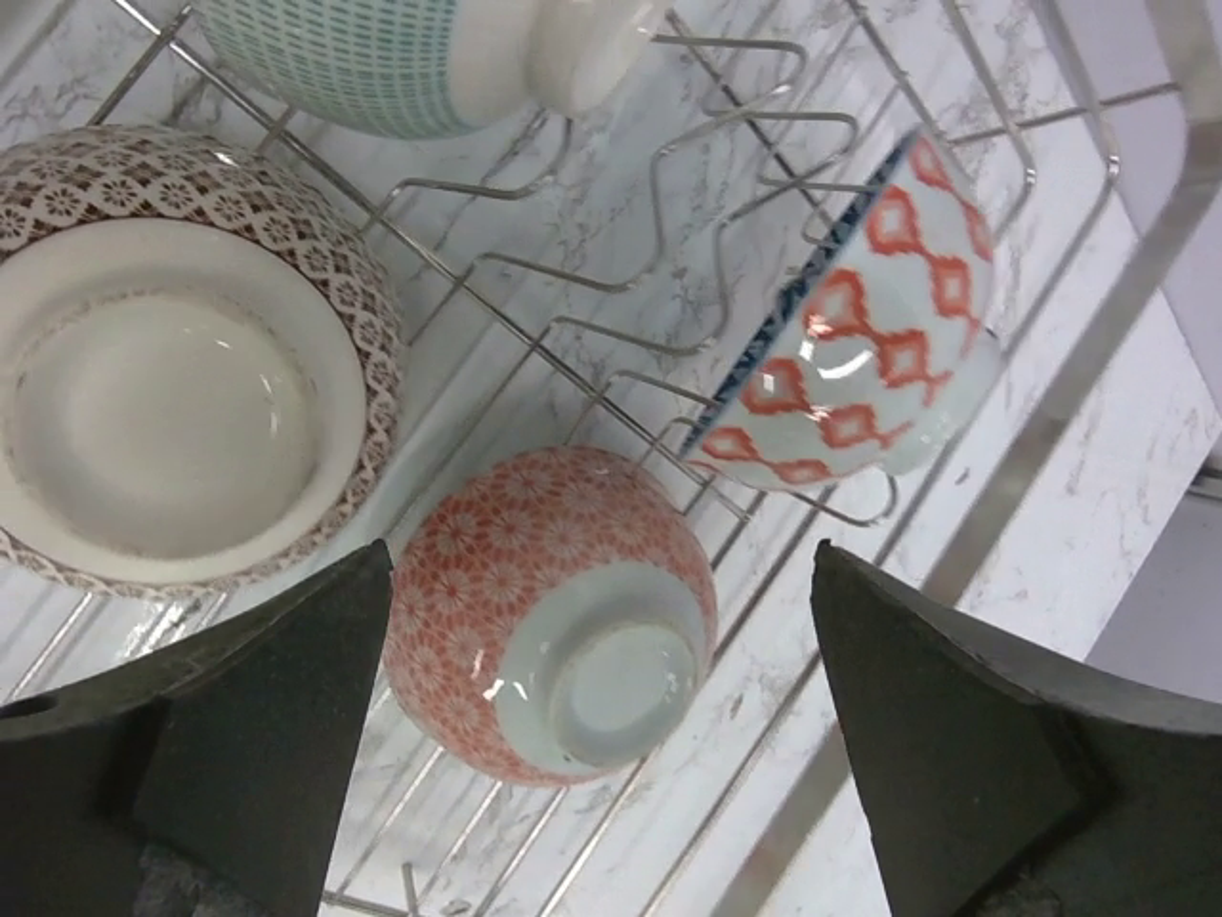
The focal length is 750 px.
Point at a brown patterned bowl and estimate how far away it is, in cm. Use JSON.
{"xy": [201, 325], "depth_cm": 14.3}
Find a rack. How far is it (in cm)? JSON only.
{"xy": [766, 113], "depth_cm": 28.8}
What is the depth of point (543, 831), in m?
0.322
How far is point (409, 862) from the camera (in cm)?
29.4
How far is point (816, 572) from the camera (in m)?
0.148
